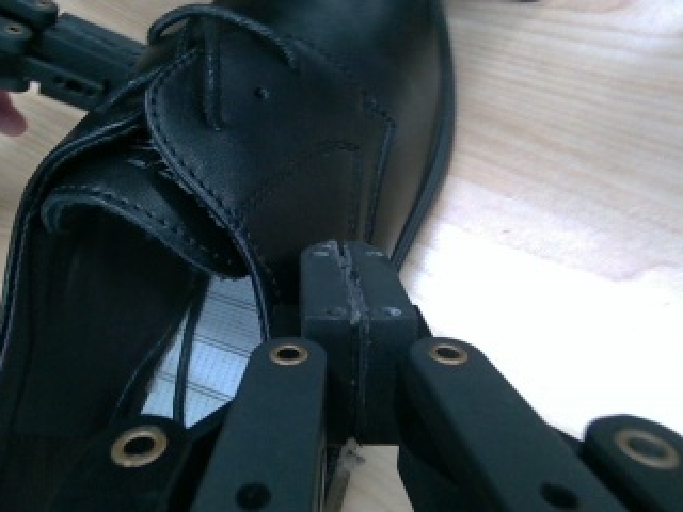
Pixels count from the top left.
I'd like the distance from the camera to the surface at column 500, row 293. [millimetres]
168 mm

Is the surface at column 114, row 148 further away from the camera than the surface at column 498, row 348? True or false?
false

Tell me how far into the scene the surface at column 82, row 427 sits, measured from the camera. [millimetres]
161 mm

